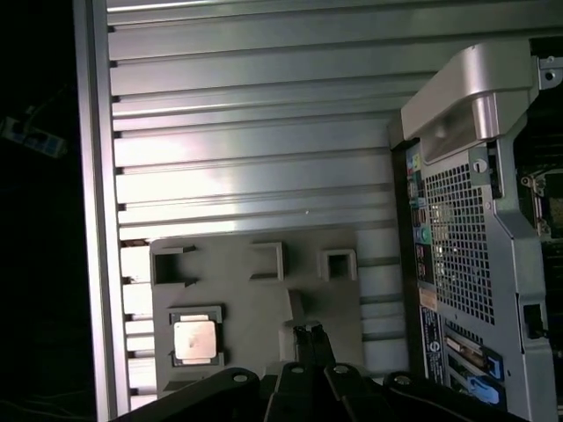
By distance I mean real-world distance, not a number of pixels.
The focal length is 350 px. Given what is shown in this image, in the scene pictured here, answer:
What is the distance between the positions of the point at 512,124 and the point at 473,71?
40mm

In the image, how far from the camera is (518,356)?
20.4cm

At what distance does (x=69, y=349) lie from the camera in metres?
1.190

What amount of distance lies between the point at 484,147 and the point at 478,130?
0.037ft

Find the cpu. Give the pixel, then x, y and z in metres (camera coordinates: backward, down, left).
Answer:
(194, 339), at (-0.350, 0.123, 0.086)

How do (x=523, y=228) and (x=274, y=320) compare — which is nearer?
(x=523, y=228)

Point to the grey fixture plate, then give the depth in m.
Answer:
(256, 308), 0.363 m

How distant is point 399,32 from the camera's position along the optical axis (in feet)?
1.230

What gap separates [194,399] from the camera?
0.306 feet

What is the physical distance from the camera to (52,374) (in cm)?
119.2

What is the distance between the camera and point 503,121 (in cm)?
20.8

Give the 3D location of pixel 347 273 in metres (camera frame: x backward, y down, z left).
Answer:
(-0.348, 0.056, -0.068)

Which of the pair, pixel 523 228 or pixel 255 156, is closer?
pixel 523 228

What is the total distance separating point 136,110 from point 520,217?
14.45 inches

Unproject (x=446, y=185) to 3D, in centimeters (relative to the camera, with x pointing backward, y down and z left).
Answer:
(-27.8, -2.5, -13.3)

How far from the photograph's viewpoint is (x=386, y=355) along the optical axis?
0.366 m

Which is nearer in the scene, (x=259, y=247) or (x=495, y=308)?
(x=495, y=308)

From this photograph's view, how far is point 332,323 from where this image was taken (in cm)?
36.4

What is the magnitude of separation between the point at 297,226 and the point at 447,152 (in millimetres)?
163
